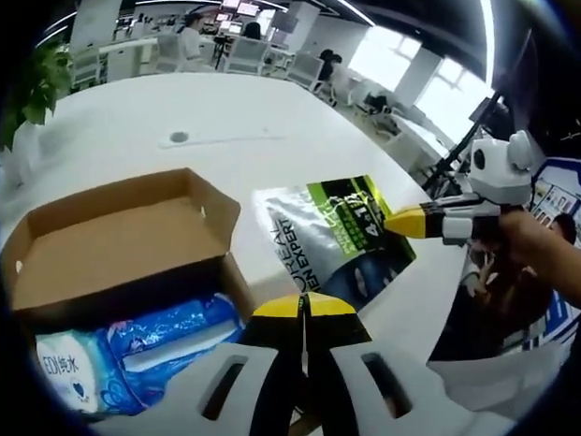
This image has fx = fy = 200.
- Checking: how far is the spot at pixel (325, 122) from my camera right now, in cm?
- Around 64.1 cm.
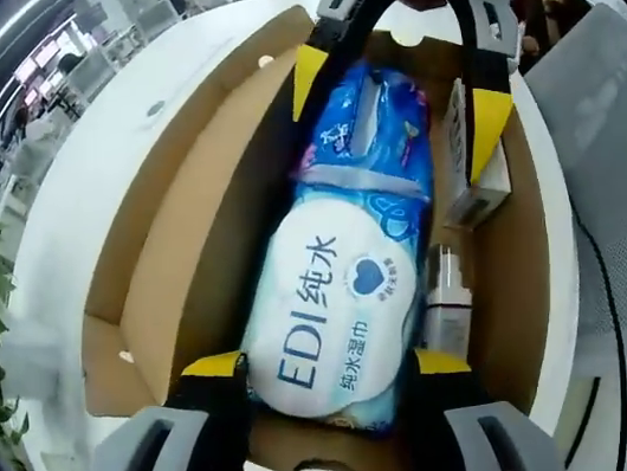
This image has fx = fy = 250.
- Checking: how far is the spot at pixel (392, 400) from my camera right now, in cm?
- Around 9.8 cm.
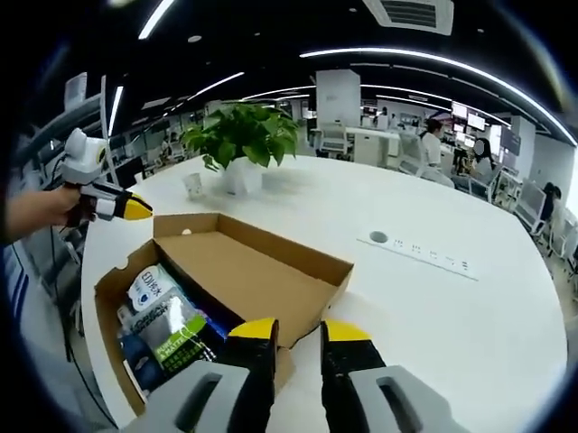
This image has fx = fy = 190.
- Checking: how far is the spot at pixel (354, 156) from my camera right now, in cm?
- Around 278.1 cm.
